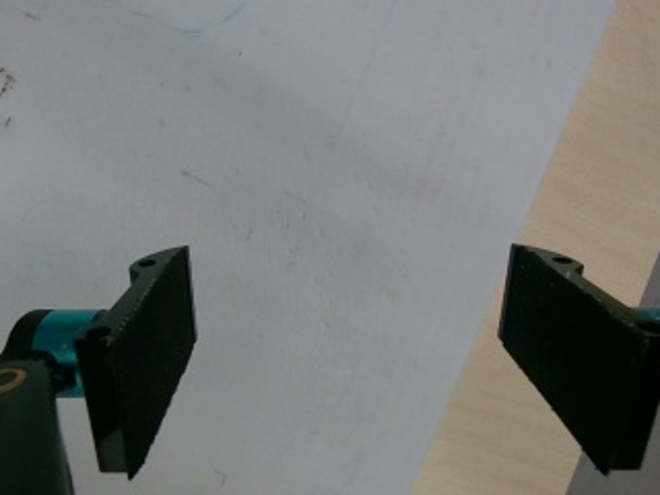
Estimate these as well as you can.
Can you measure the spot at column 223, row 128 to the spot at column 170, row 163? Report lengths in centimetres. They're about 3.3 cm apart.
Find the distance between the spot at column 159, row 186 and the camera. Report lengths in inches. About 8.7 in.
